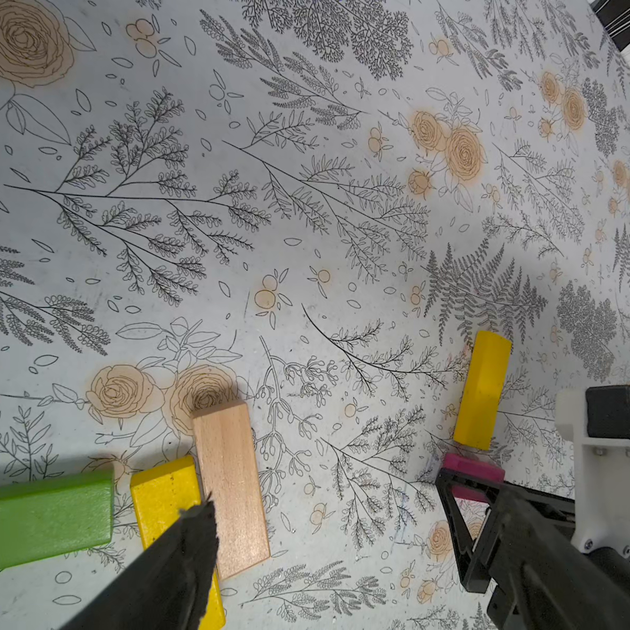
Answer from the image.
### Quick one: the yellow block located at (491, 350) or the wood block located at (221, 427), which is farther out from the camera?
yellow block

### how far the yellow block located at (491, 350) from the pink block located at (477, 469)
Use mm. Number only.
91

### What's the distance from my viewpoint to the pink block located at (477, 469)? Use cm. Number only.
29.0

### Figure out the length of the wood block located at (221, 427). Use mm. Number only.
93

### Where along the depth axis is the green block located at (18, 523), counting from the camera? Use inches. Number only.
6.2

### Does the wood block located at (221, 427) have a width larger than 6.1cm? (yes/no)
No.

